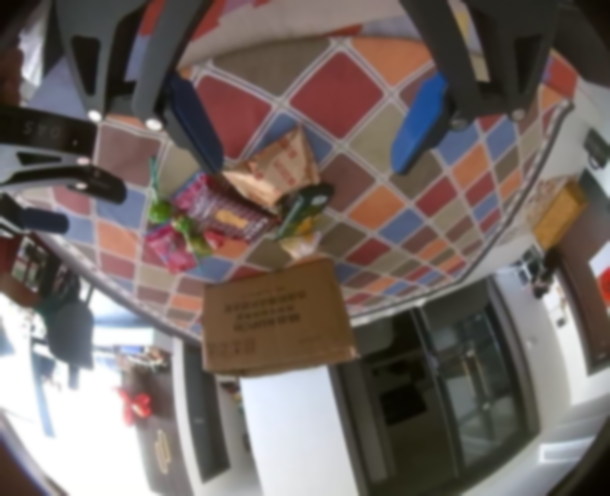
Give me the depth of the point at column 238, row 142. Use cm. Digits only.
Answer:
19.8
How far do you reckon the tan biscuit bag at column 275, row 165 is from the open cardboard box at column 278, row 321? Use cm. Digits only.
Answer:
22.4
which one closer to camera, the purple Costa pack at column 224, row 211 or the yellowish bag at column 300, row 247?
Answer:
purple Costa pack
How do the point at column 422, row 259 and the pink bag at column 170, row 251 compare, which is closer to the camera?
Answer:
pink bag at column 170, row 251
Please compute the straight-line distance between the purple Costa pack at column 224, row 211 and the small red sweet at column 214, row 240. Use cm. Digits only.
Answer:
5.5
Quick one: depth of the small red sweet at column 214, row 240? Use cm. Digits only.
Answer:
26.4
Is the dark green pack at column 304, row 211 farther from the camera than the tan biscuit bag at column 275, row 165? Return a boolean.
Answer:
true
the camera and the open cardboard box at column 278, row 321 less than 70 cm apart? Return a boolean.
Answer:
true
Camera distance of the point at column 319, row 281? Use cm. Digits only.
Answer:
35.3
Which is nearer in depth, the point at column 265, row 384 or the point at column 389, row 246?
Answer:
point at column 389, row 246
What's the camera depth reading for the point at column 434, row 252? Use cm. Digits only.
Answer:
45.9
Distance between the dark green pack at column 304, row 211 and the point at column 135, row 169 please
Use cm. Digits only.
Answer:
18.7
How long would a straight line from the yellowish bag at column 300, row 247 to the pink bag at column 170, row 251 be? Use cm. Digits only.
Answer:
16.5
